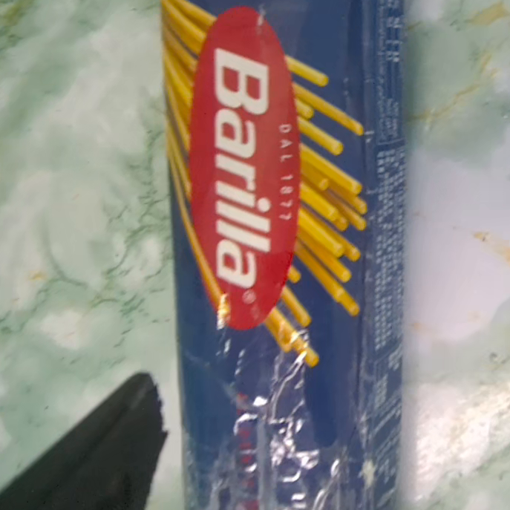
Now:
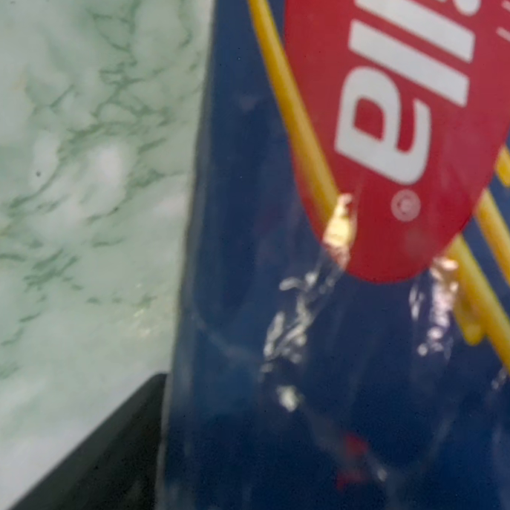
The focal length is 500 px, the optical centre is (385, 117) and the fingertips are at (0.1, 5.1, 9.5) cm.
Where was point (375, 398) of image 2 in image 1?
[247, 377]
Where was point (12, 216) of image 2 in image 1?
[108, 278]
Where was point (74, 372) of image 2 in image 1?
[153, 358]
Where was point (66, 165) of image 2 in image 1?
[130, 250]
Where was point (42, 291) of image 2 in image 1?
[129, 317]
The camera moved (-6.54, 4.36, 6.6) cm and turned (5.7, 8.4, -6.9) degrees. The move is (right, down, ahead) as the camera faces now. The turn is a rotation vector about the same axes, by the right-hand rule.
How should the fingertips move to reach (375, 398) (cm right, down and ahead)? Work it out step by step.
Match in image 1: (247, 377)
Lens distortion: small
Without the rotation = (247, 377) rotated by (-5.7, -8.4, 6.9) degrees = (115, 436)
Parallax in x = 115 - 375 = -260 px
Pixels from centre = 115 - 385 = -270 px
Depth = (focal length · move right - pixels from centre · move ahead) / parallax = (500 · (-6.54) - (-270) · 6.6) / (-260) = (-3270 - (-1782)) / (-260) = -1488 / (-260) = 5.7 cm
Right of the camera ≈ -0.1 cm
Down from the camera ≈ 3.0 cm
From the fingertips = (right, down, depth) - fingertips = (-0.1, 3.0, 5.7) - (0.1, 5.1, 9.5) = (-0.2, -2.1, -3.8) cm
Would closing now pinch that exact spot? no
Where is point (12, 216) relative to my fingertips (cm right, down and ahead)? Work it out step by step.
Match in image 1: (108, 278)
Lens distortion: small, but non-square pixels can throw off triangulation
Depth by eye ≈ 11.2 cm
Right of the camera = (x - centre x) · depth / focal length = (12 - 385) · 11.2 / 500 = -8.4 cm
Down from the camera = (y - centre y) · depth / focal length = (216 - 117) · 11.2 / 500 = 2.2 cm
From the fingertips = (right, down, depth) - fingertips = (-8.4, 2.2, 11.2) - (0.1, 5.1, 9.5) = (-8.5, -2.9, 1.7) cm
Would closing now pinch that exact spot? no
